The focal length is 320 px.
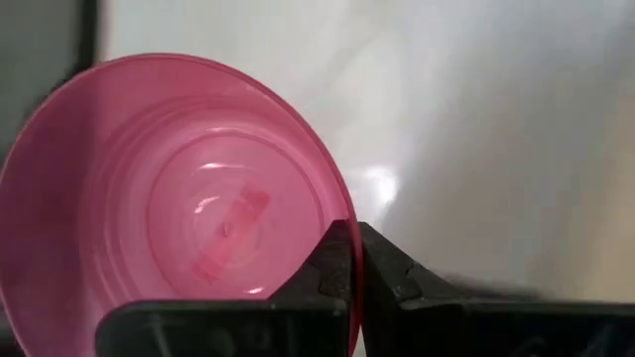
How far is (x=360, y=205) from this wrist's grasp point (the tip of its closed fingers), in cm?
15.0

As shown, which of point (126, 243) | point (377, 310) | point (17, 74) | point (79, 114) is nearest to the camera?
point (377, 310)

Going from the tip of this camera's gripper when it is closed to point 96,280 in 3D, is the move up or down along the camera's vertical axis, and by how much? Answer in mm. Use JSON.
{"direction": "down", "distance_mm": 24}

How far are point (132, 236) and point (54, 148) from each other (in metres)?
0.046

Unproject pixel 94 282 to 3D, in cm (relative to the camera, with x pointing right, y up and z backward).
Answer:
(-9.7, -4.4, -13.6)

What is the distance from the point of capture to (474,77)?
28.6cm

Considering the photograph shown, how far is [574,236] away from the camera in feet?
0.885

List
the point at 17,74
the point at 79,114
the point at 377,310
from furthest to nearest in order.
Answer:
1. the point at 17,74
2. the point at 79,114
3. the point at 377,310

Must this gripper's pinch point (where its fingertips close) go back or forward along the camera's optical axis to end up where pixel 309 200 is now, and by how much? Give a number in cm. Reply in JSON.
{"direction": "forward", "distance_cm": 2.2}

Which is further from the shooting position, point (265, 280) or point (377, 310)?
point (265, 280)

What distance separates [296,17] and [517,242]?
26.8 centimetres

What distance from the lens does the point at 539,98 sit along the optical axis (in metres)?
0.289

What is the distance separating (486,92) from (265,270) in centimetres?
25.5

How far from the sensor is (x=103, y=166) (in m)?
0.130

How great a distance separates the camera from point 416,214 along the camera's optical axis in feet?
0.854

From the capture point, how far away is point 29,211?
12.1 cm

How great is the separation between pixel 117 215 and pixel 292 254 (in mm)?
77

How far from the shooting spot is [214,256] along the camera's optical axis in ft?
0.453

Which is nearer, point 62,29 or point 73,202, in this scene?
point 73,202

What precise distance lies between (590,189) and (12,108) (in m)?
0.478

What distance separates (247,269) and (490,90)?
0.264 meters

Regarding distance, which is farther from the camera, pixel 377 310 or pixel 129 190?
pixel 129 190

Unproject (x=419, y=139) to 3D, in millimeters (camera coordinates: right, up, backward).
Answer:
(83, 34, -271)

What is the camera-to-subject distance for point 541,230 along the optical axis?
26.8 centimetres

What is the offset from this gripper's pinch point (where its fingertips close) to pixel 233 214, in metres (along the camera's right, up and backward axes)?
(-0.047, 0.004, -0.028)

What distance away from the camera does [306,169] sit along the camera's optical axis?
0.421 ft

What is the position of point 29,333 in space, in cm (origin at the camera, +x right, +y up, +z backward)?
(-10.8, -5.7, -11.9)
